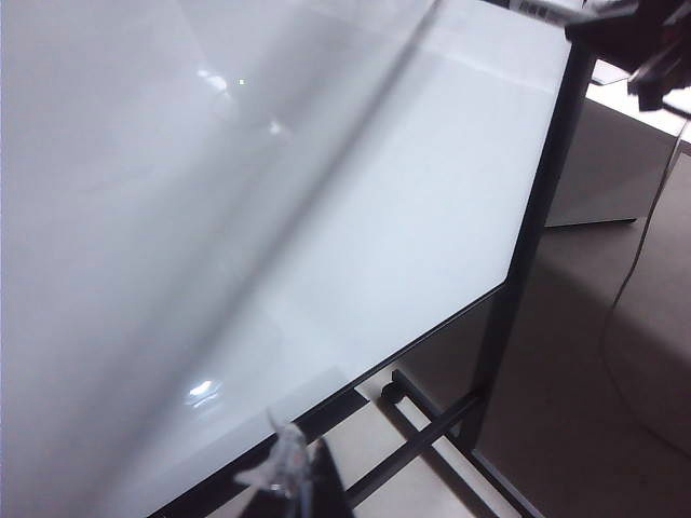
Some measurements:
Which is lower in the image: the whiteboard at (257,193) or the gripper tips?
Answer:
In the image, the gripper tips appear lower than the whiteboard at (257,193).
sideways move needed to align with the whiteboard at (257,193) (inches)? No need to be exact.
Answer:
Estimate: 3 in left.
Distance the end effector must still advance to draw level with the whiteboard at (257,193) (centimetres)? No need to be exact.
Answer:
Around 29 cm to go.
